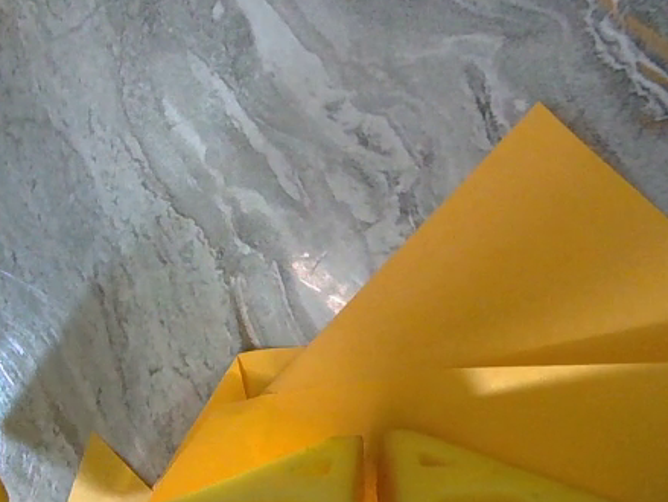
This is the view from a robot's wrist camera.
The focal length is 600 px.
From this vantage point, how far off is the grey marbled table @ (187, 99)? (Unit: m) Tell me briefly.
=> The depth is 0.105 m.
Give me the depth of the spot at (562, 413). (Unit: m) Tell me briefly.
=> Around 0.076 m.
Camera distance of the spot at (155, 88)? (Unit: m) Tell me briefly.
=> Looks like 0.108 m.
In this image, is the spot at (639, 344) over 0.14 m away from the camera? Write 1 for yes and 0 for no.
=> 0
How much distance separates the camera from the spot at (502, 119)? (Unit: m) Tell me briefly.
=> Around 0.079 m.
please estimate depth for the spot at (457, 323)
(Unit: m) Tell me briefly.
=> The depth is 0.085 m.
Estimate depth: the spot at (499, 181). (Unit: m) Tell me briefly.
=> Roughly 0.080 m from the viewpoint.
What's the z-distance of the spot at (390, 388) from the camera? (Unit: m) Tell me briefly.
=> It's roughly 0.091 m from the lens.
